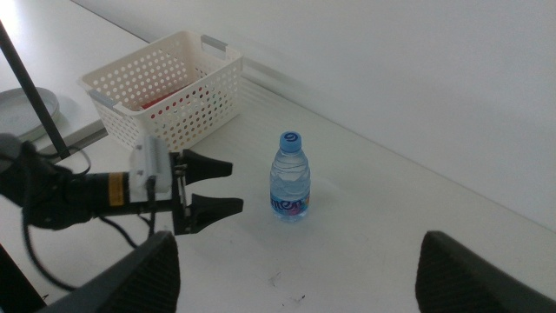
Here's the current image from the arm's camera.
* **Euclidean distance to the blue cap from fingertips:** 17 inches.
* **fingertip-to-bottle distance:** 17 inches.
